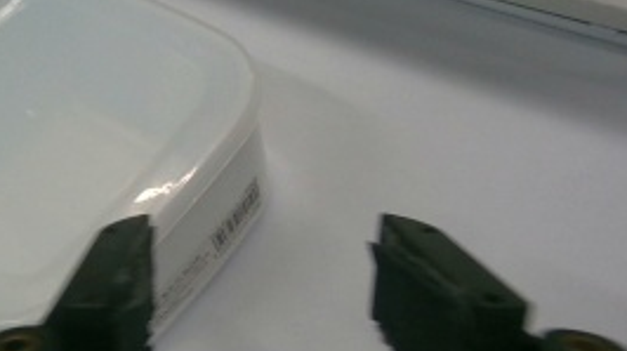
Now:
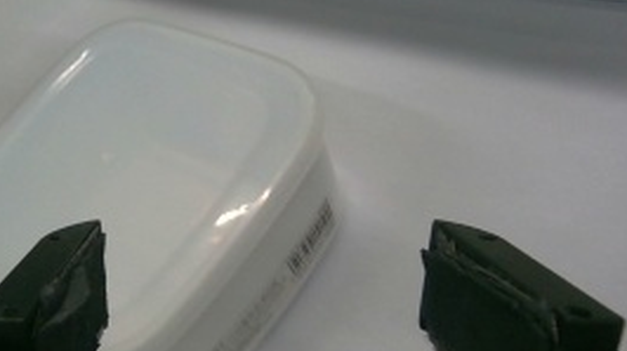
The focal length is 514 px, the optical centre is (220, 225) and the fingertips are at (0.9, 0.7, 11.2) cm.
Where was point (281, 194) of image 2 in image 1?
[210, 171]
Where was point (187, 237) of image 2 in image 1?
[109, 207]
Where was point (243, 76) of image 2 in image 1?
[182, 47]
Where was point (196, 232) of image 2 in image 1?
[118, 203]
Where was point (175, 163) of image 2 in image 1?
[102, 130]
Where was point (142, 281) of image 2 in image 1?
[57, 249]
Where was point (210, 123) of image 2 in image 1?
[143, 93]
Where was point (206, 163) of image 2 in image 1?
[134, 134]
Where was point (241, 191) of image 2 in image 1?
[169, 166]
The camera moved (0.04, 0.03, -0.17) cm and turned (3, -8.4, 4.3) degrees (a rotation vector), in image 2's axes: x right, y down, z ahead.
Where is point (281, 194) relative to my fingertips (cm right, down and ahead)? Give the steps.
Same point in image 1: (210, 171)
Lens distortion: small
Corrected for the turn = (210, 171) rotated by (-3, 8.4, -4.3) degrees = (283, 196)
Shift in x = 283 - 281 = 2 px, too small to triangulate
Estimated depth ≈ 14.3 cm
Right of the camera = (x - centre x) * depth / focal length = (281 - 220) * 14.3 / 514 = 1.7 cm
Down from the camera = (y - centre y) * depth / focal length = (194 - 225) * 14.3 / 514 = -0.9 cm
Offset = (right, down, depth) - fingertips = (1.7, -0.9, 14.3) - (0.9, 0.7, 11.2) = (0.8, -1.6, 3.1) cm
Between the fingers? no
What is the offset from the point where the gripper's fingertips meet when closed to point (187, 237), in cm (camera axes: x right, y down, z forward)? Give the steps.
Same point in image 1: (109, 207)
Lens distortion: small
Corrected for the turn = (109, 207) rotated by (-3, 8.4, -4.3) degrees = (186, 239)
Shift in y = 239 - 237 = 2 px, too small to triangulate
Estimated depth ≈ 14.3 cm
Right of the camera = (x - centre x) * depth / focal length = (187 - 220) * 14.3 / 514 = -0.9 cm
Down from the camera = (y - centre y) * depth / focal length = (237 - 225) * 14.3 / 514 = 0.3 cm
Offset = (right, down, depth) - fingertips = (-0.9, 0.3, 14.3) - (0.9, 0.7, 11.2) = (-1.8, -0.4, 3.1) cm
Between the fingers? no
